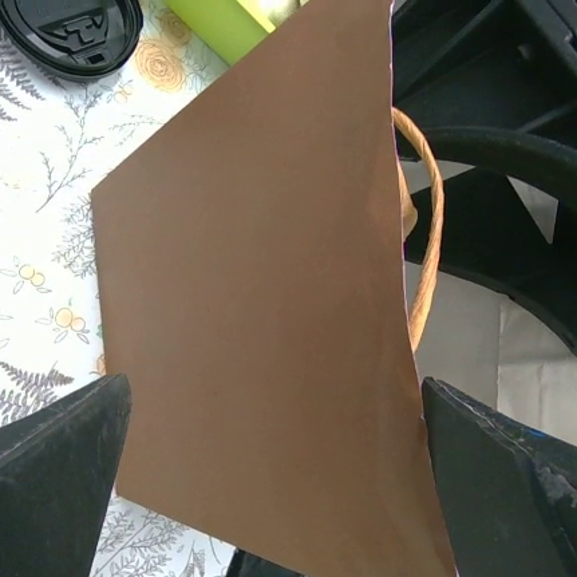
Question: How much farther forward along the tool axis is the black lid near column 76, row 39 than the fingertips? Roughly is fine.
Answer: 29 cm in the pointing direction.

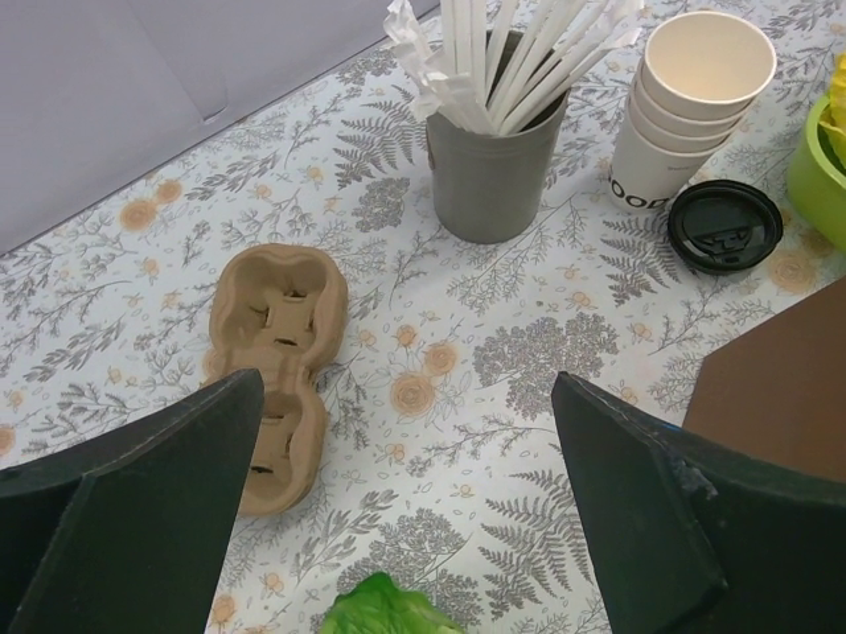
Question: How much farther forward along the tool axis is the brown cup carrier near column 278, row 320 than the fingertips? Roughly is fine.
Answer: 21 cm in the pointing direction.

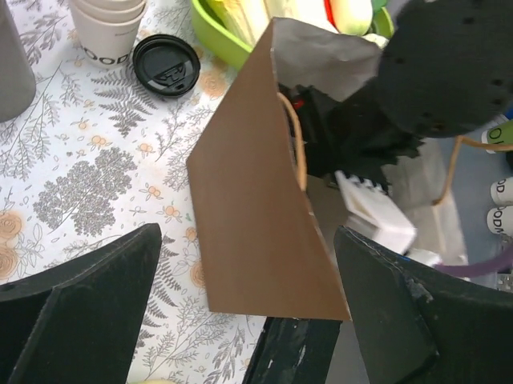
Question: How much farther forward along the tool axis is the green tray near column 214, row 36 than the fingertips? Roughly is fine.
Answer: 38 cm in the pointing direction.

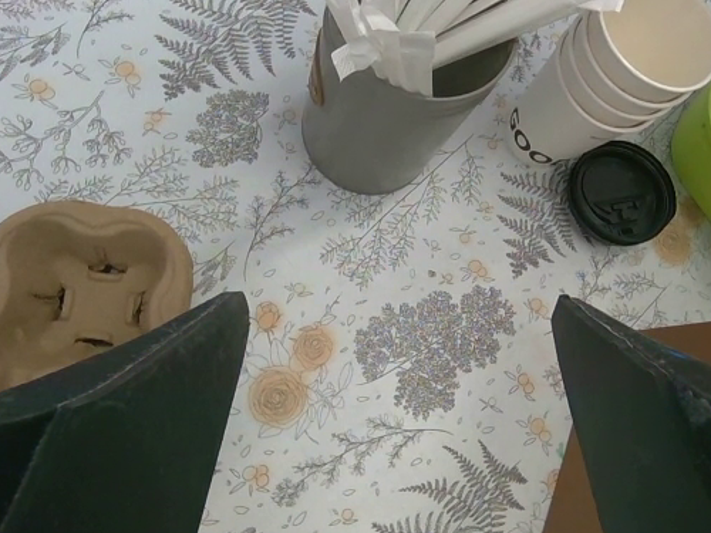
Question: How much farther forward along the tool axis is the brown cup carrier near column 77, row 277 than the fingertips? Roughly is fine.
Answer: 11 cm in the pointing direction.

